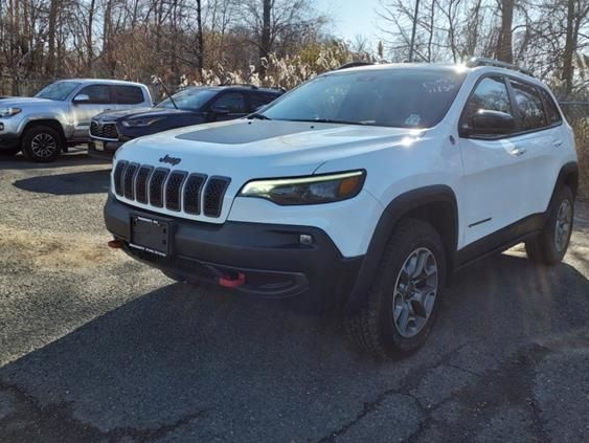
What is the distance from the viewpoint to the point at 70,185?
335 inches

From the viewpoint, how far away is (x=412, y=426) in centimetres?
262

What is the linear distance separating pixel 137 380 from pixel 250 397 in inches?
24.9

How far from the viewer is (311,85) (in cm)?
463

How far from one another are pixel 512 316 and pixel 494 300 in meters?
0.32

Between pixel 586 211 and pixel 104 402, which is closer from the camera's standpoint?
pixel 104 402

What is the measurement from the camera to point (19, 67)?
21.1 m

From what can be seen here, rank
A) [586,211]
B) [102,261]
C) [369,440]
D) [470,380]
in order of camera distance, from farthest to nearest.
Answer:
[586,211]
[102,261]
[470,380]
[369,440]

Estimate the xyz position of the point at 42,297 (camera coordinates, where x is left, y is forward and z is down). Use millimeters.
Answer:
(1826, 3982, 553)

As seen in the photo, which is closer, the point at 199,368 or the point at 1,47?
the point at 199,368

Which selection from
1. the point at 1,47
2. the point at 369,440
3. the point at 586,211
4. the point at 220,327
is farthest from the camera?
the point at 1,47

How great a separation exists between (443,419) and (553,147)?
10.1 feet

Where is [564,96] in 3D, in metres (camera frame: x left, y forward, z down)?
(-5.70, 11.47, -2.63)

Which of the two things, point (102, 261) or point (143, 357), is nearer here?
point (143, 357)

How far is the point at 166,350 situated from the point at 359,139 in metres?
1.69

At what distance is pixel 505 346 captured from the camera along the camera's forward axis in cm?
352

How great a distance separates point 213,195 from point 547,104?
3672 millimetres

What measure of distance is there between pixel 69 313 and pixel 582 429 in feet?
10.4

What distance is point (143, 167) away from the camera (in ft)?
10.4

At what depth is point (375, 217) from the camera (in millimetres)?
2781

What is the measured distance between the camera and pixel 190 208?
2869 millimetres

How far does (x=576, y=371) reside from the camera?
10.5 feet

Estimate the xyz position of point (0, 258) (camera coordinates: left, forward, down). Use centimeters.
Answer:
(254, 474, 32)
